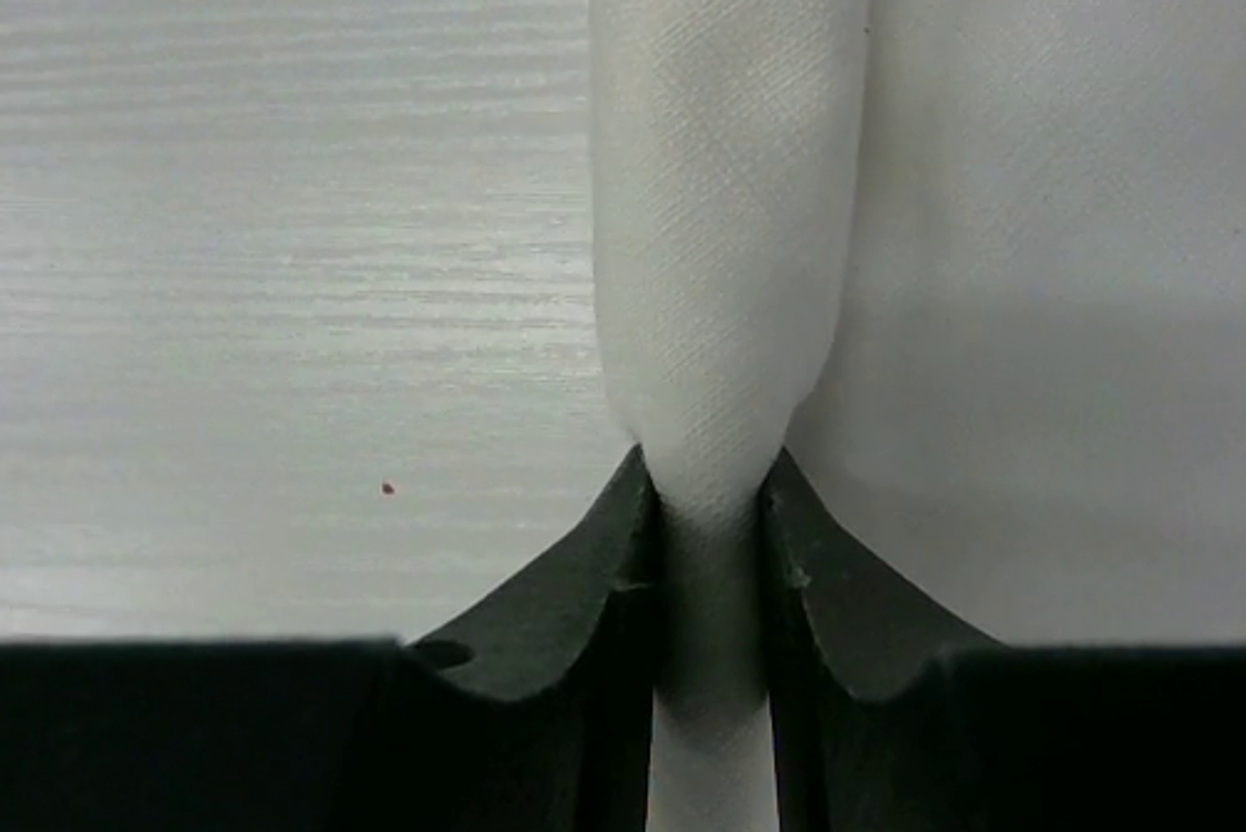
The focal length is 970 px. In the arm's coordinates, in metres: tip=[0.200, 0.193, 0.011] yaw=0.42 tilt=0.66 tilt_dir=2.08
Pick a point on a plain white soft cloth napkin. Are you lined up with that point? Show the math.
Plain white soft cloth napkin: pixel (1058, 93)
Where the gripper would land, going straight down: (707, 480)
Error right in the picture ≈ 0.051 m
Error up in the picture ≈ 0.057 m
Picture right, in the arm's axes = (cos(yaw), sin(yaw)) = (cos(0.42), sin(0.42)) = (0.913, 0.408)
Picture up, in the arm's axes = (-sin(yaw), cos(yaw)) = (-0.408, 0.913)
Move = error right * picture right + error up * picture up = 0.051 * (0.913, 0.408) + 0.057 * (-0.408, 0.913) = (0.023, 0.073) m
New position = tip + move = (0.200, 0.193) + (0.023, 0.073) = (0.223, 0.266) m
Length of the move = sqrt(0.023^2 + 0.073^2) = 0.077 m
Lined up (within 0.02 m)? 0.077 >= 0.02, so no
